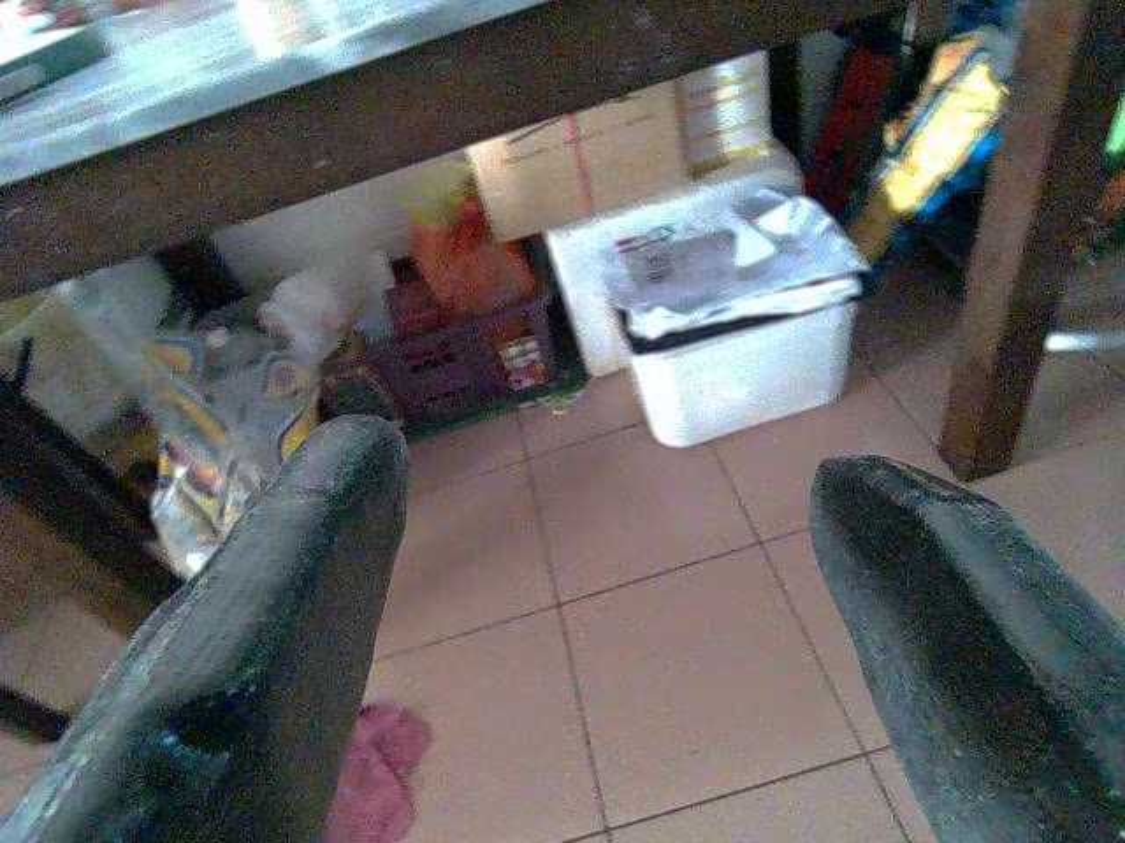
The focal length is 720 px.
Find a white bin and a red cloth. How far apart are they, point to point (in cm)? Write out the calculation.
White bin: at (712, 387), depth: about 101.4 cm
Red cloth: at (373, 808), depth: about 84.0 cm
Gap across the image: about 66.8 cm
Depth gap = 101.4 - 84.0 = 17.4 cm
Straight-line distance = sqrt(gap across the image^2 + depth gap^2) = sqrt(66.8^2 + 17.4^2) = 69.0 cm
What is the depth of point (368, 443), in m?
0.090
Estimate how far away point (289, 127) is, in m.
0.468
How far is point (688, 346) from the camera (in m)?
0.948
